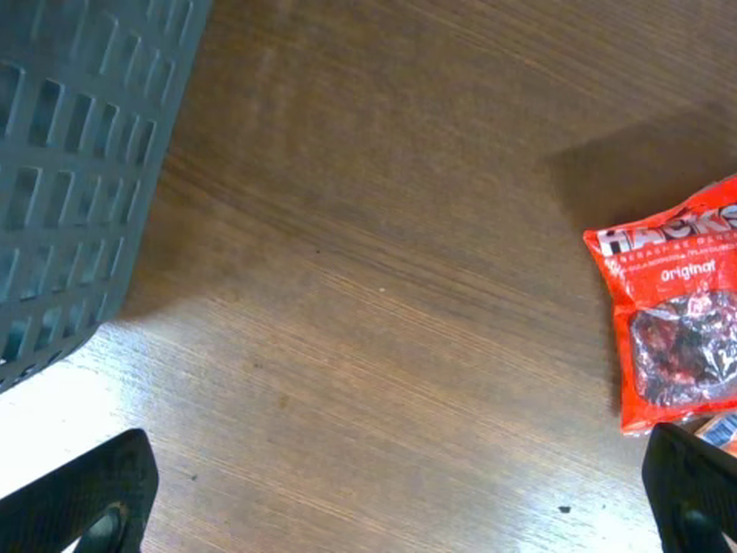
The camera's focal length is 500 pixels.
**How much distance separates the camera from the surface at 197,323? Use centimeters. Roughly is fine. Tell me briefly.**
Approximately 37 centimetres.

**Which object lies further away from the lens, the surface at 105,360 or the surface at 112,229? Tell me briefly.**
The more distant is the surface at 105,360.

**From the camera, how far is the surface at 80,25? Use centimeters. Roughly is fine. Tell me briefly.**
Depth: 21 centimetres.

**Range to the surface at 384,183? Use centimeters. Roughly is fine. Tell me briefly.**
34 centimetres, roughly.

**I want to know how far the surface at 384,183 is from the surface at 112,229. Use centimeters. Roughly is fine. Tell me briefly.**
roughly 17 centimetres

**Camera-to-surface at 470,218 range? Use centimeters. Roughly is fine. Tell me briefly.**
The depth is 34 centimetres.

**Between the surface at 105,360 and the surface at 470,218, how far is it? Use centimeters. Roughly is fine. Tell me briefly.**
Roughly 28 centimetres in a straight line.

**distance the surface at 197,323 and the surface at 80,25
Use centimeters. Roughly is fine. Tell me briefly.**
21 centimetres or so.

